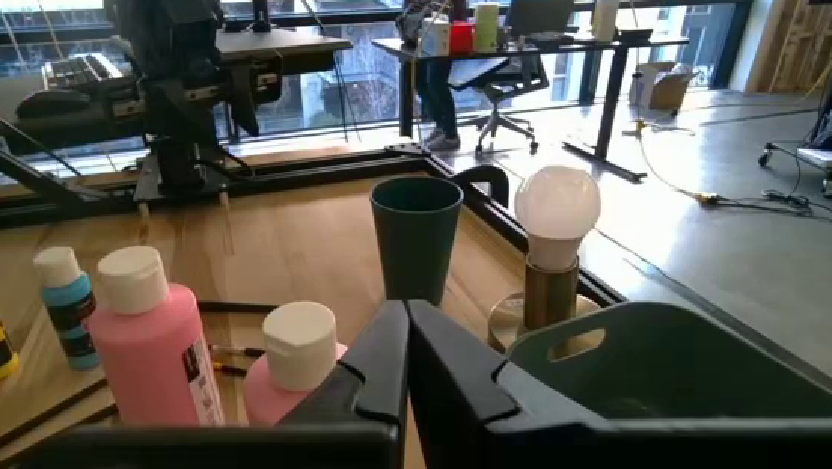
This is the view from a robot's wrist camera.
To grasp the white cap at (299, 323), the gripper must open about 0.024 m.
Depth comparison of the white cap at (299, 323) and the small blue bottle at (67, 296): the farther is the small blue bottle.
